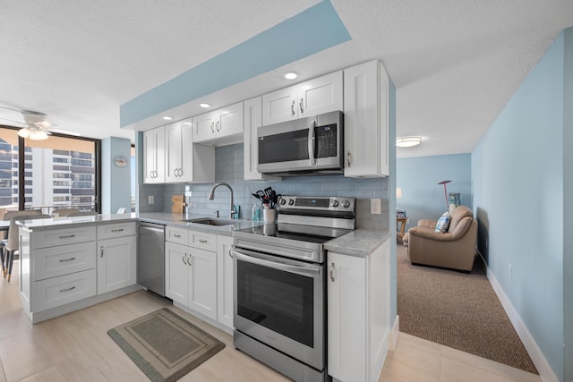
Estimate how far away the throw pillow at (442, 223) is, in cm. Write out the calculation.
Opposite edges: (447, 211), (439, 233)
True size ≈ 40.5 cm
Apparent size = √((447 − 439)² + (233 − 211)²) = 23 px
Focal length ≈ 250 px
Depth = focal length × true size ÷ apparent size = 250 × 40.5 ÷ 23 = 440.2 cm
